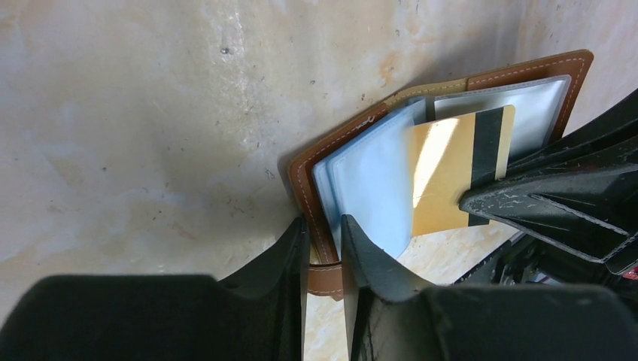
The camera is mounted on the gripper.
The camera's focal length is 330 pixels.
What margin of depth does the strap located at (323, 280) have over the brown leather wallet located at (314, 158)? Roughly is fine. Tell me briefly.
Something like 3 centimeters.
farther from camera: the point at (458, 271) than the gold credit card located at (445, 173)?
Yes.
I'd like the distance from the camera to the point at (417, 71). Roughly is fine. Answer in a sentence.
The depth is 16 centimeters.
